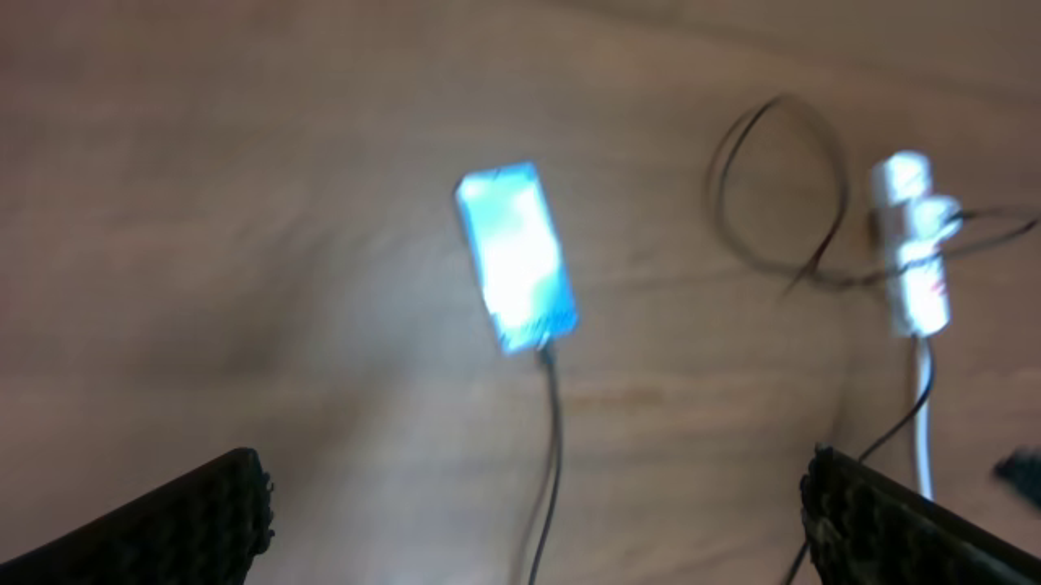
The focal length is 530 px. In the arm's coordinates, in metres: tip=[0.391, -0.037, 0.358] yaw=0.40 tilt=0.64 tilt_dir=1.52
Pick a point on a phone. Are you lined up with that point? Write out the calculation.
Phone: pixel (514, 244)
Spot straight below the gripper: (385, 380)
Offset right in the picture: about 0.108 m
Offset up in the picture: about 0.120 m
Picture right, in the arm's axes = (cos(yaw), sin(yaw)) = (cos(0.40), sin(0.40)) = (0.921, 0.389)
Picture up, in the arm's axes = (-sin(yaw), cos(yaw)) = (-0.389, 0.921)
Move = offset right * picture right + offset up * picture up = 0.108 * (0.921, 0.389) + 0.120 * (-0.389, 0.921) = (0.053, 0.153) m
Target = tip + move = (0.391, -0.037) + (0.053, 0.153) = (0.444, 0.116) m
Distance to move = sqrt(0.053^2 + 0.153^2) = 0.162 m
Lined up (within 0.02 m)? 0.162 >= 0.02, so no
